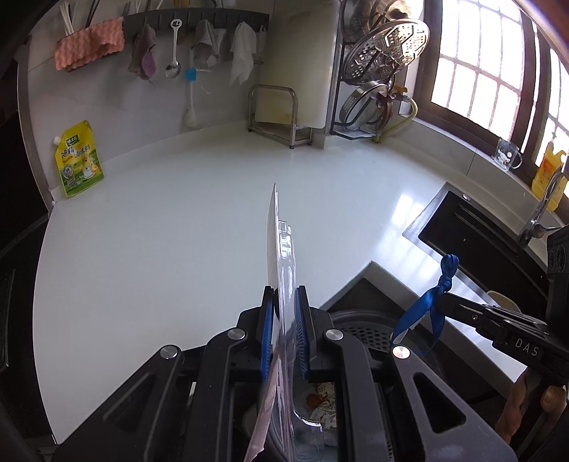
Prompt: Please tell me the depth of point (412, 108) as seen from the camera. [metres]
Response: 0.550 meters.

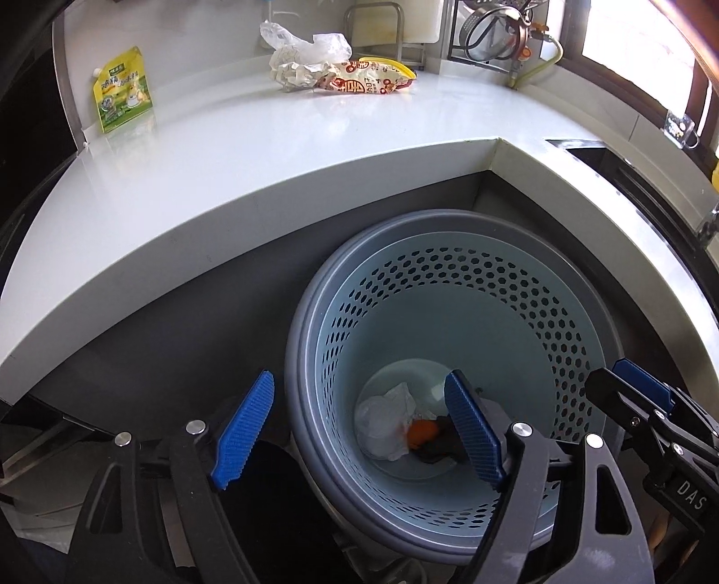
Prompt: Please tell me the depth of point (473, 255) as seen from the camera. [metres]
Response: 0.252 meters.

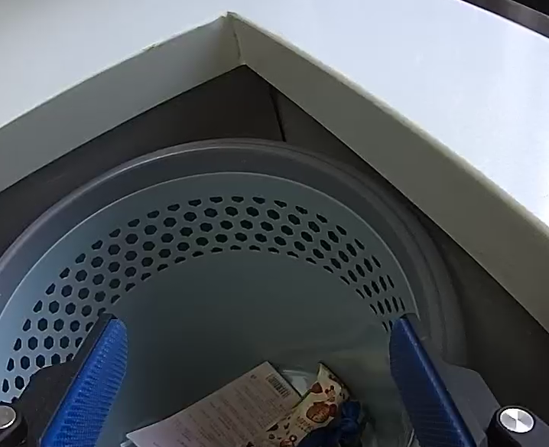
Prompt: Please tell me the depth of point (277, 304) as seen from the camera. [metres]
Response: 0.365 meters.

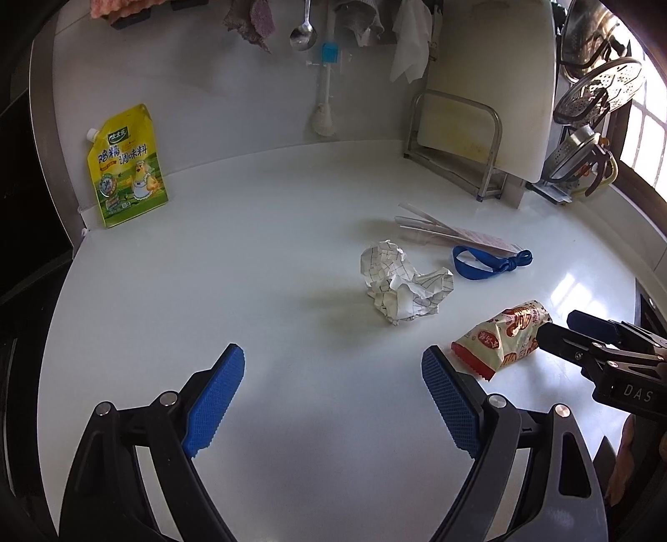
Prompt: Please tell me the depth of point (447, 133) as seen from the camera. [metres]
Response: 0.394 meters.

